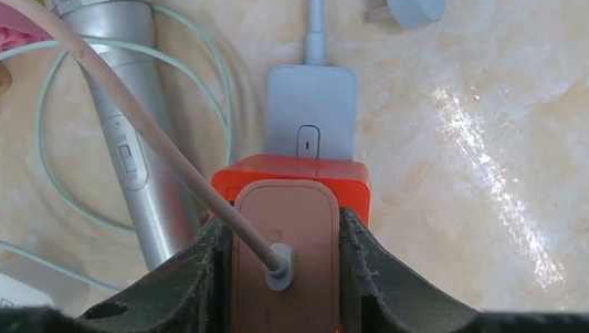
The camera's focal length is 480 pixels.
distance camera to point (385, 208) (cm): 25.9
est. distance point (482, 80) to point (374, 51) (cm): 5.8
camera depth of point (189, 0) (cm): 26.2
